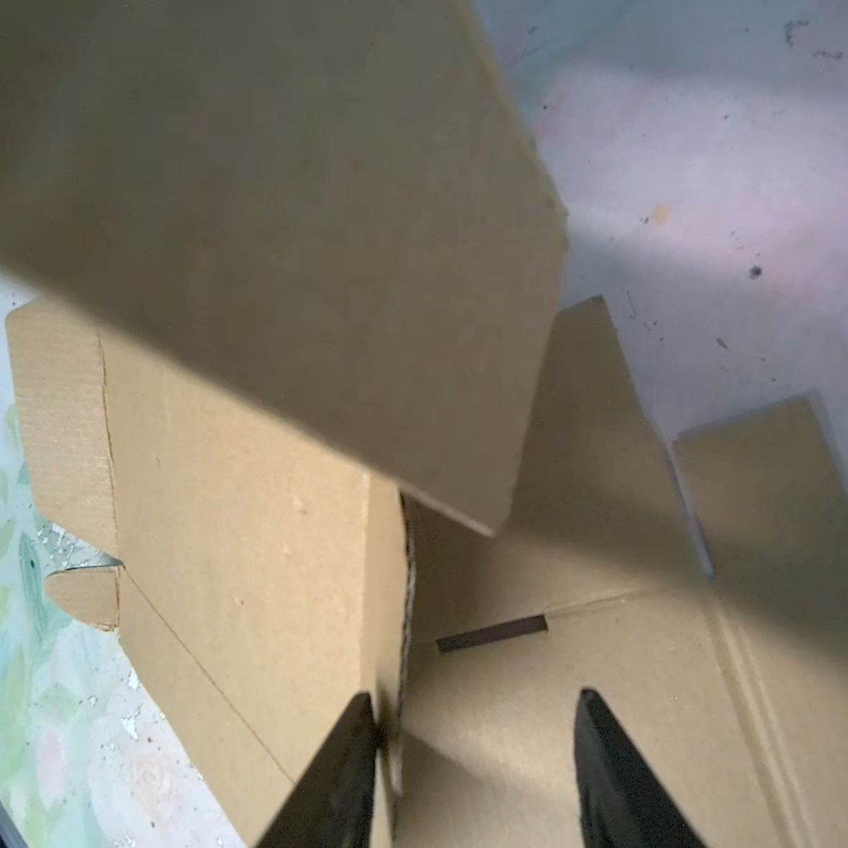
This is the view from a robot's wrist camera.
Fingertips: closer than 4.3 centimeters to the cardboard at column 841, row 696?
no
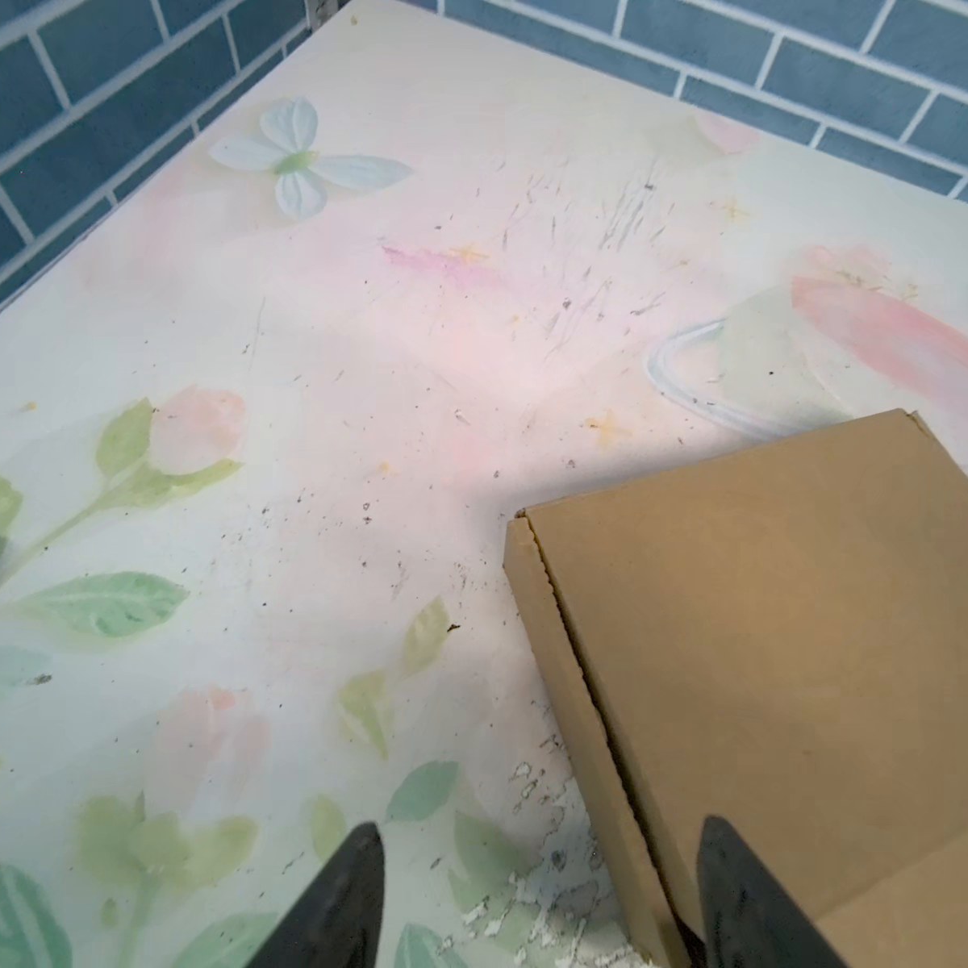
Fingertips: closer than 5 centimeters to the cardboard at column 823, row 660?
no
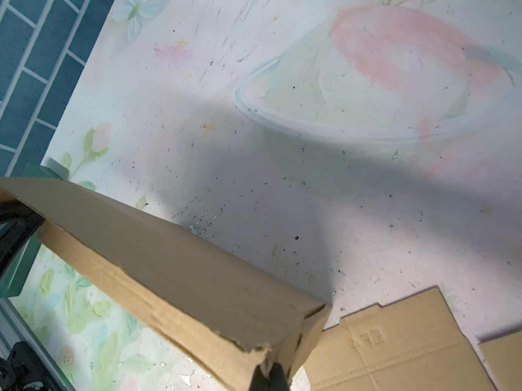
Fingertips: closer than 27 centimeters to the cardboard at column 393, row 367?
yes
